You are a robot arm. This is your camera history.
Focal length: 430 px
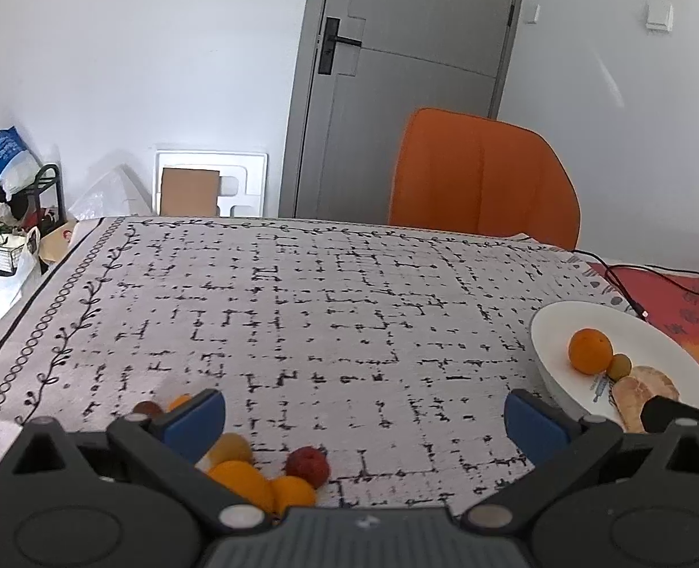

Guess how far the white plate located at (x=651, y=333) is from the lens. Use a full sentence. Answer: In camera coordinates, the white plate located at (x=651, y=333) has a depth of 35.9 cm.
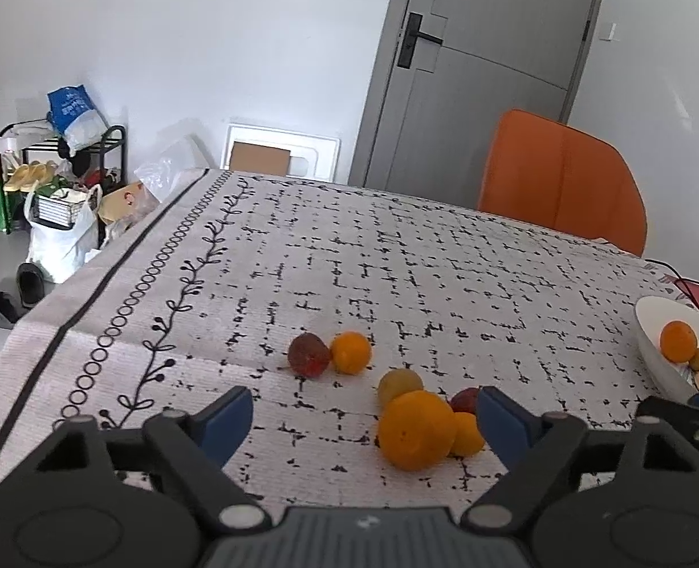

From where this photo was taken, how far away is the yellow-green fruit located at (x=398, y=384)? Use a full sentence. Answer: From where the picture was taken, the yellow-green fruit located at (x=398, y=384) is about 22.2 cm away.
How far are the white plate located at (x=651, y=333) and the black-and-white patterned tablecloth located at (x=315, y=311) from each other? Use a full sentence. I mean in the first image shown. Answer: In the real scene, the white plate located at (x=651, y=333) and the black-and-white patterned tablecloth located at (x=315, y=311) are separated by 34.5 cm, point to point.
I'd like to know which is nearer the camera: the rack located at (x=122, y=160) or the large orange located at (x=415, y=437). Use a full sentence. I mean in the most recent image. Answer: Depth-wise, of the rack located at (x=122, y=160) and the large orange located at (x=415, y=437), the nearer is the large orange.
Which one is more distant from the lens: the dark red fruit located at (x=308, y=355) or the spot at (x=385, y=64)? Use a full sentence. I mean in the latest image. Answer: Of the dark red fruit located at (x=308, y=355) and the spot at (x=385, y=64), the one sitting further away is the spot at (x=385, y=64).
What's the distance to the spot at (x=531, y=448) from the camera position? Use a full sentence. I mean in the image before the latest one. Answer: The distance from the camera to the spot at (x=531, y=448) comes out to 10.7 cm.
